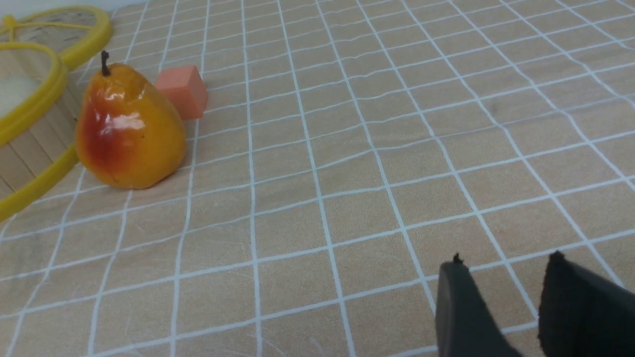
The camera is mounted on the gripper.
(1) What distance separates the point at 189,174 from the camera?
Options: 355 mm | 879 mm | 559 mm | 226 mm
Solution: 355 mm
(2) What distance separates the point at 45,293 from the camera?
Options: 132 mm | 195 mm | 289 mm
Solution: 289 mm
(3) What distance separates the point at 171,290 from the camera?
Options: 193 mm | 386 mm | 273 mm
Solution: 273 mm
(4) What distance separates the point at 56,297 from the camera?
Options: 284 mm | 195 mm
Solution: 284 mm
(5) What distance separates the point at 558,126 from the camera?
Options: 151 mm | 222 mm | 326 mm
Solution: 326 mm
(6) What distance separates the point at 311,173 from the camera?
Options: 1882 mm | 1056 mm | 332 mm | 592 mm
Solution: 332 mm
